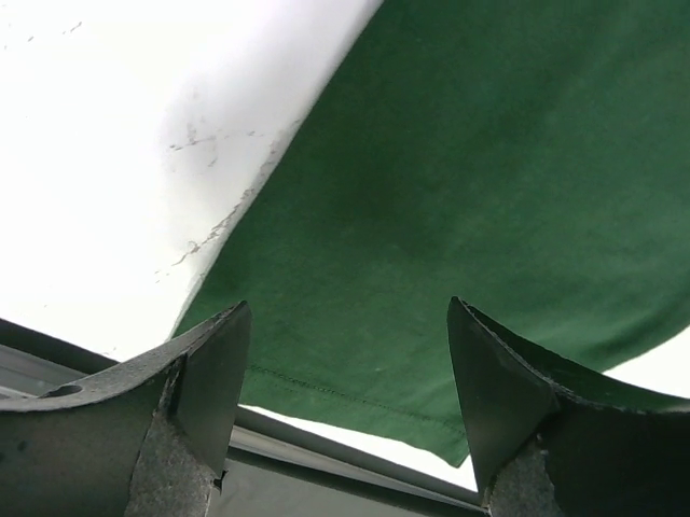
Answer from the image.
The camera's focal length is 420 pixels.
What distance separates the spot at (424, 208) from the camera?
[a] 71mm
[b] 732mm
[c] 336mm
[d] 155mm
[d]
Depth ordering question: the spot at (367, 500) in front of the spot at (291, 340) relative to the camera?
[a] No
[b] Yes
[a]
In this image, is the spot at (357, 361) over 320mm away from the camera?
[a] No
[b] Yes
[a]
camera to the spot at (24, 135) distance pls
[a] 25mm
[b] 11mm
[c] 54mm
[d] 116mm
[d]
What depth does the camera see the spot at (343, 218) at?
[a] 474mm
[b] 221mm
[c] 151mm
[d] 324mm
[c]
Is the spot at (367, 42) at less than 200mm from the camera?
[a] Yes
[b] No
[a]
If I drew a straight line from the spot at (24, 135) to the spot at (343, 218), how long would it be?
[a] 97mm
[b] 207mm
[a]
